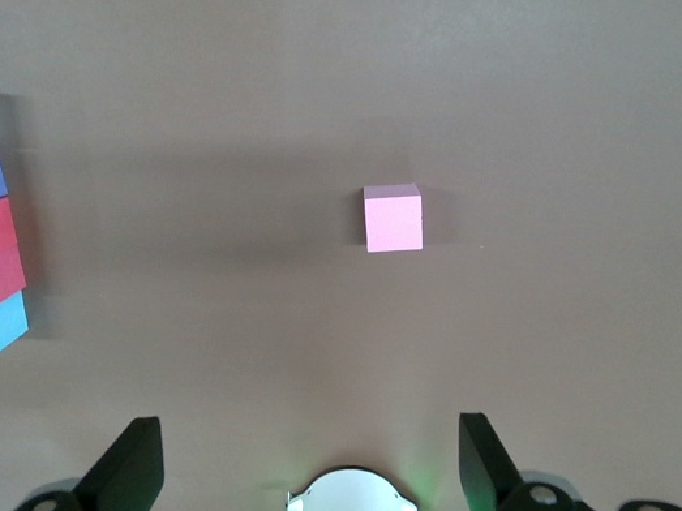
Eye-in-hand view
What is the depth value of point <261, 42>? [centimeters] Tell me briefly. 54.0 cm from the camera.
What is the distance between the camera and the loose pink block located at <394, 219>? [centimeters] Tell me briefly. Maybe 54.3 cm.
Hey, which is nearer the camera, point <28, 426> or point <157, 241>? Tell me briefly. Point <157, 241>.
How far away from the viewer does point <583, 323> sit? [centimeters] Answer in a sentence. I'd say 63.7 cm.
Please estimate how far point <28, 426> lies from the loose pink block located at <394, 219>. [centimeters] Tell me briefly. roughly 61.7 cm
Work out how far point <320, 11> is from the camera's viewpoint. [centimeters] Tell me briefly. Maybe 52.6 cm.
